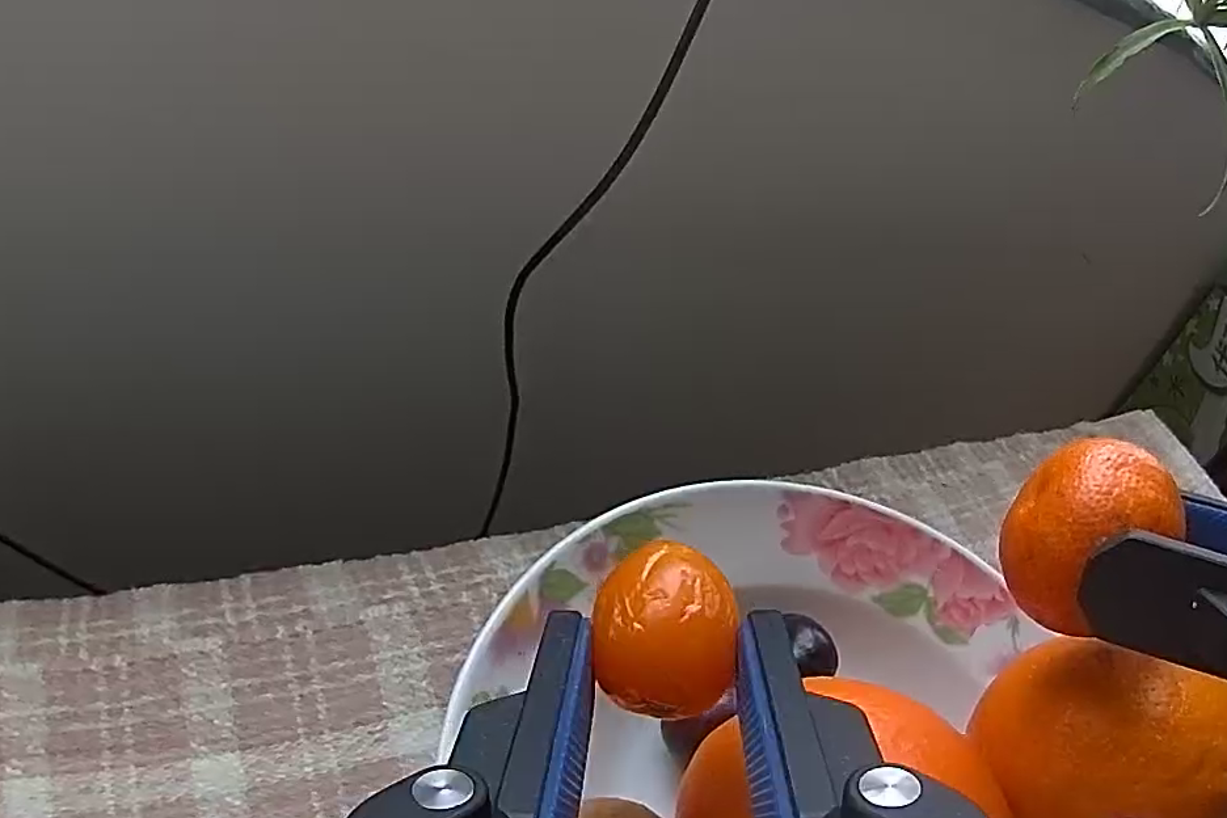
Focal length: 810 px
- The small smooth oval orange fruit at 662,607: how wide?
- 0.8 inches.
- Please tell me the depth of the small smooth oval orange fruit at 662,607 as seen from the camera.
1. 15.9 inches 2. 29.4 inches 3. 4.6 inches 4. 8.5 inches
- 3. 4.6 inches
- How far is the white floral bowl from where the picture was taken?
1. 18.3 inches 2. 3.9 inches 3. 8.4 inches
- 3. 8.4 inches
